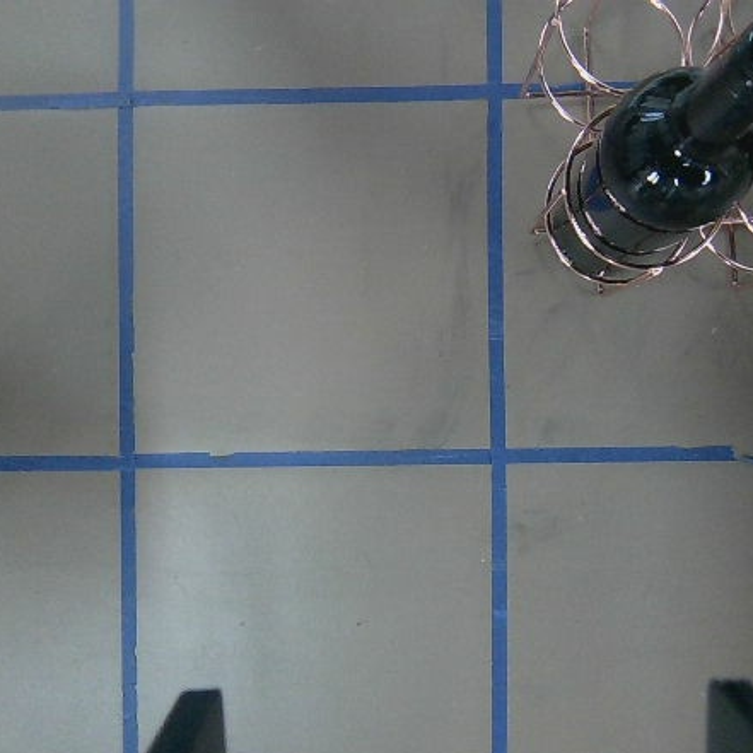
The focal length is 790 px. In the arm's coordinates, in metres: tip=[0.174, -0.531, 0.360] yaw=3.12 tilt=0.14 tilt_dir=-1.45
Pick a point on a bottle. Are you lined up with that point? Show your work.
Bottle: pixel (677, 157)
Spot straight below the gripper: (434, 522)
Error right in the image ≈ 0.104 m
Error up in the image ≈ 0.173 m
Image right, in the arm's axes = (cos(yaw), sin(yaw)) = (cos(3.12), sin(3.12)) = (-1.000, 0.022)
Image up, in the arm's axes = (-sin(yaw), cos(yaw)) = (-0.022, -1.000)
Move = error right × image right + error up × image up = 0.104 × (-1.000, 0.022) + 0.173 × (-0.022, -1.000) = (-0.108, -0.171) m
Goal = tip + move = (0.174, -0.531) + (-0.108, -0.171) = (0.066, -0.702) m
Length of the move = √((-0.108)² + (-0.171)²) = 0.202 m
Lined up (within 0.02 m)? 0.202 ≥ 0.02, so no
